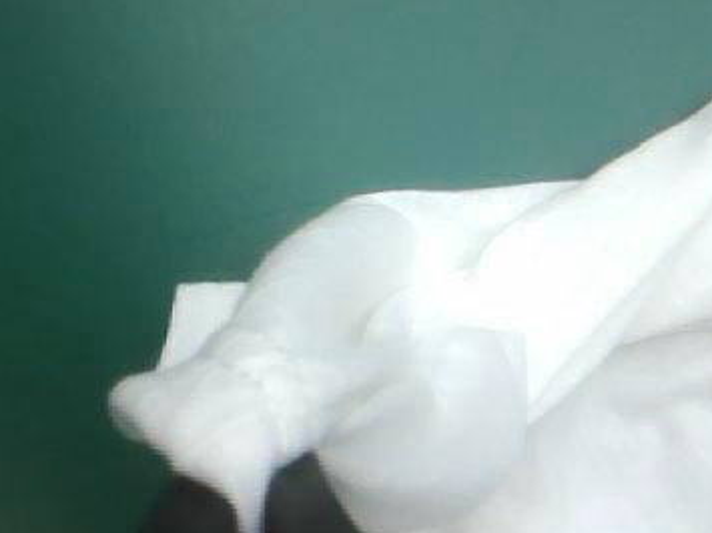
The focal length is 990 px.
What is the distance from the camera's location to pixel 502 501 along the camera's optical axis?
0.262 metres

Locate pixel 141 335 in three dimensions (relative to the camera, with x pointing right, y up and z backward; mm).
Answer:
(-61, -20, -278)

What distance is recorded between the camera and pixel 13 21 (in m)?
0.286

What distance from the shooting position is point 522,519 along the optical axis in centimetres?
26.2

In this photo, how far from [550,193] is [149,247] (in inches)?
4.41

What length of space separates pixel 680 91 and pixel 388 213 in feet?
0.283

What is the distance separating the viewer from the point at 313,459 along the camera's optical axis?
0.363ft

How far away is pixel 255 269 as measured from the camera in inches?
10.93

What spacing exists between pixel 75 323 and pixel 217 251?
46mm

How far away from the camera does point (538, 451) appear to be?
0.868ft

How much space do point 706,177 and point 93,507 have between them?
0.185 meters

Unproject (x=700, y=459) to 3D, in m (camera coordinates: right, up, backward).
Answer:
(0.088, -0.050, -0.269)

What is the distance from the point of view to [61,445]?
0.275 meters

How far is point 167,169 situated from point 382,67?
0.068 meters

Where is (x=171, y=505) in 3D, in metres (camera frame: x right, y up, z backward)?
(-0.018, -0.024, -0.097)

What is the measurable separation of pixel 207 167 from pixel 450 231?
71 millimetres

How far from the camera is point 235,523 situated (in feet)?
0.326

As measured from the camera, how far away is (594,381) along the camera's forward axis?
10.51 inches
